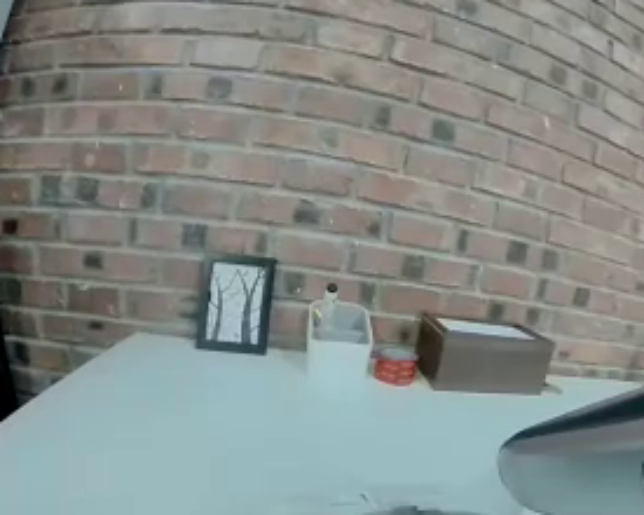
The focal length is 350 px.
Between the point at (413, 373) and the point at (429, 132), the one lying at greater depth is the point at (429, 132).
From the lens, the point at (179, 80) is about 56.1 cm away.
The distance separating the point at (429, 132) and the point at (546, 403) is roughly 48.3 cm.
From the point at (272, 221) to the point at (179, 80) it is 27.3 cm.
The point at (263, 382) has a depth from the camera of 45.5 cm.
